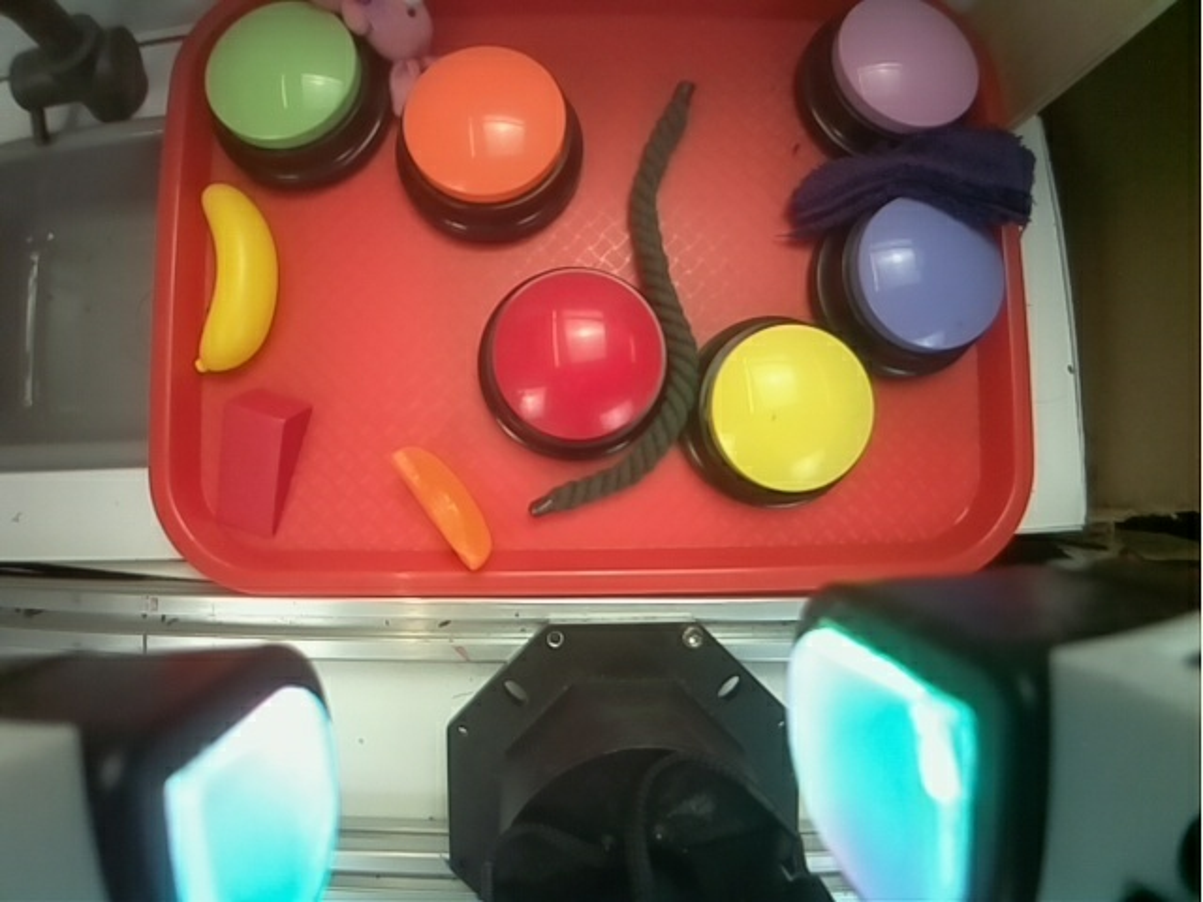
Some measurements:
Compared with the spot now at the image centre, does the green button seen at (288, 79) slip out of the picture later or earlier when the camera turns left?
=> Later.
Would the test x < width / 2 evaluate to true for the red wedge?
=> Yes.
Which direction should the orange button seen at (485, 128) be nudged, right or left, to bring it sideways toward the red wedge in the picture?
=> Left.
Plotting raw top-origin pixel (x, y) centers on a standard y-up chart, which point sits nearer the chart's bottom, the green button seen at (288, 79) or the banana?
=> The green button.
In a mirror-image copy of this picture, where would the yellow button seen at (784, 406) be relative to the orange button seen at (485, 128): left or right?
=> Left.
